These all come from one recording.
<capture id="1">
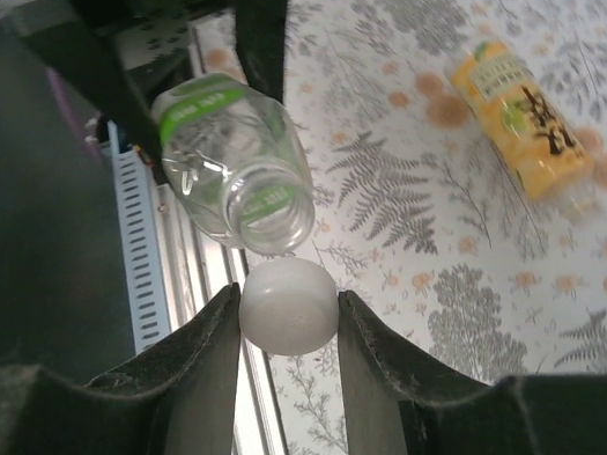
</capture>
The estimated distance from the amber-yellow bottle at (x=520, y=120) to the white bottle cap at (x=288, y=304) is 38.0 cm.
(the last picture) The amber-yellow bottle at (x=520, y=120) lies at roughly 42.7 cm from the camera.
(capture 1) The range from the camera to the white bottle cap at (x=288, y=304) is 13.3 cm.
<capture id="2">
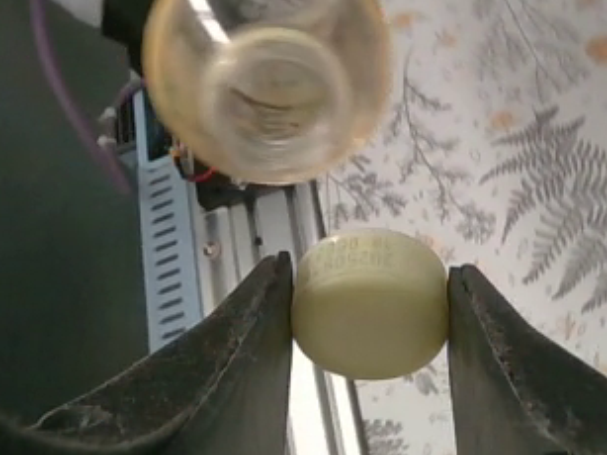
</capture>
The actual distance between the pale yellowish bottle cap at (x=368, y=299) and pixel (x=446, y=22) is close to 44.6 cm.
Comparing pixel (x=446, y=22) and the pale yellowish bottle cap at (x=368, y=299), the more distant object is pixel (x=446, y=22).
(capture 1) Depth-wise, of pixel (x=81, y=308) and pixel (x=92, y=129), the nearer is pixel (x=81, y=308).
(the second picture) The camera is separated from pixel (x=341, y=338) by 14.2 cm.
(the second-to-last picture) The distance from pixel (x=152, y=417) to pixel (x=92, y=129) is 58.3 cm.
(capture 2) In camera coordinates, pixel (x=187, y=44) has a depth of 18.3 cm.
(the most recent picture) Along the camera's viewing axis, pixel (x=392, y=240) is 14.3 cm out.
